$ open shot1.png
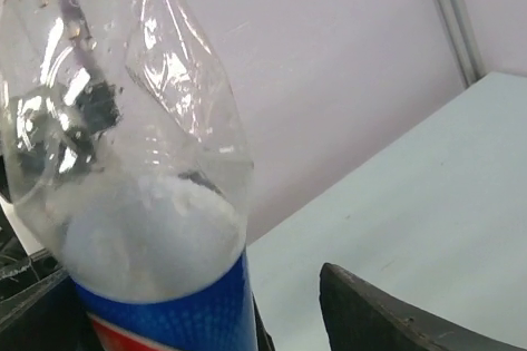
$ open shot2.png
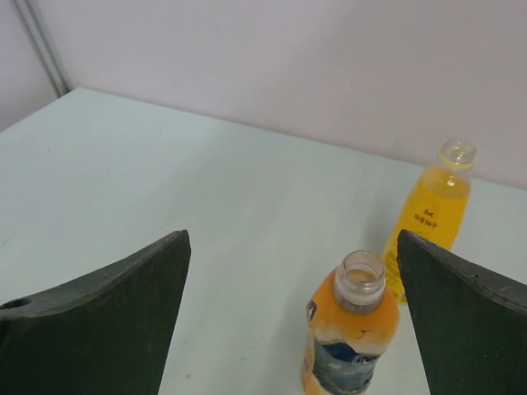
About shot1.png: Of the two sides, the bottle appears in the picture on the left.
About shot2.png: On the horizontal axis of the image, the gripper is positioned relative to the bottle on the left.
